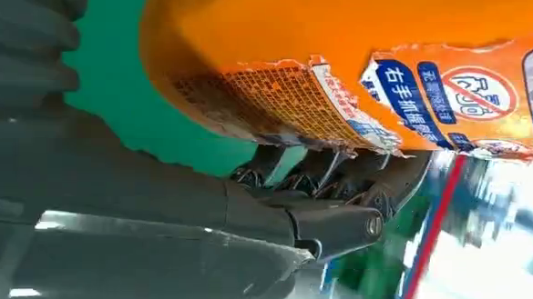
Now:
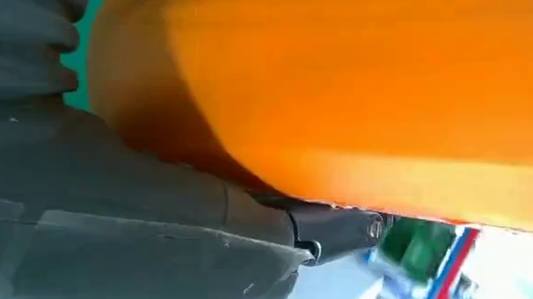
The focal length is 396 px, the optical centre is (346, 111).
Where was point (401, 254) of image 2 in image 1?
[357, 284]
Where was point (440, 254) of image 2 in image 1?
[394, 278]
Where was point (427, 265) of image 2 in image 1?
[384, 292]
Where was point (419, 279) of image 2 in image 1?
out of view
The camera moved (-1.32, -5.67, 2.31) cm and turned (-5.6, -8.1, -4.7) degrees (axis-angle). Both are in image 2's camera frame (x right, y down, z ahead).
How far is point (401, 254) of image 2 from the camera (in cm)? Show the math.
In image 1: (357, 284)
Lens distortion: small
With the camera's turn undone = (357, 284) rotated by (5.6, 8.1, 4.7) degrees = (400, 244)
Disparity in y = 244 - 254 = -10 px
Pixels from centre = 244 - 111 = 133 px
Depth = (focal length * move down - pixels from centre * move ahead) / disparity = (396 * (-5.67) - 133 * 2.31) / (-10) = (-2245.32 - 307.23) / (-10) = -2552.55 / (-10) = 255.3 cm
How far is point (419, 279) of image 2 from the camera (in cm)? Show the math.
In image 1: out of view, so can't triangulate
Depth: about 247.6 cm
